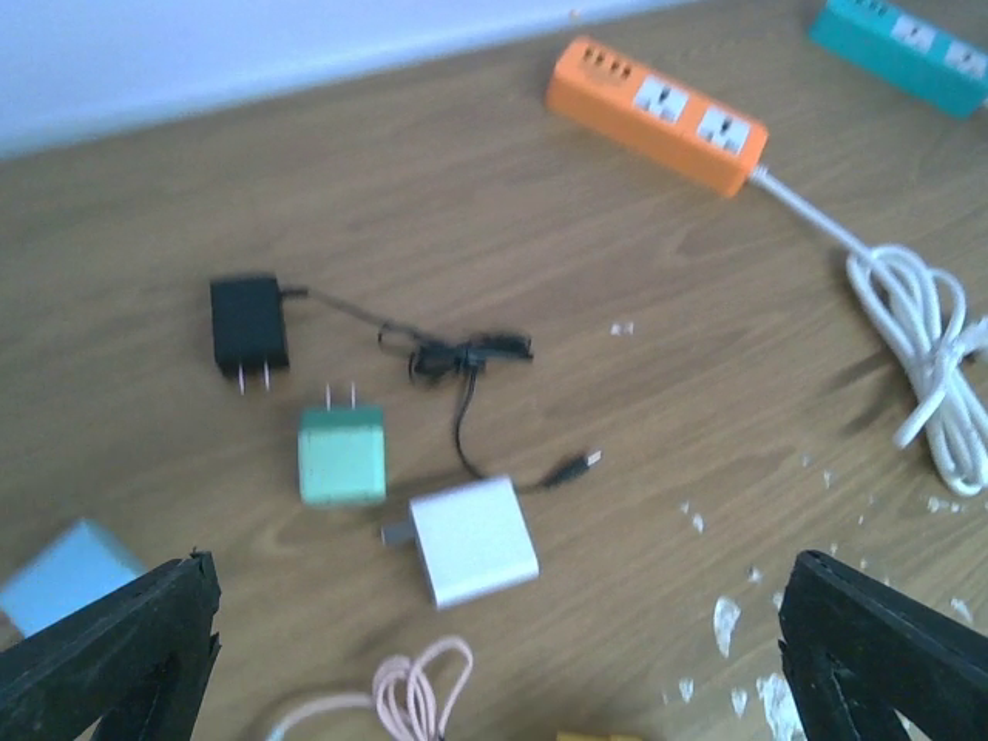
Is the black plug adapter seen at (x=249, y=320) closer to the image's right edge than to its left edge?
no
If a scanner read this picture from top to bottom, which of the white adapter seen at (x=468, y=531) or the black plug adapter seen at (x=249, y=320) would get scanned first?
the black plug adapter
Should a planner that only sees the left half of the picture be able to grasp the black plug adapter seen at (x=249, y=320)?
yes
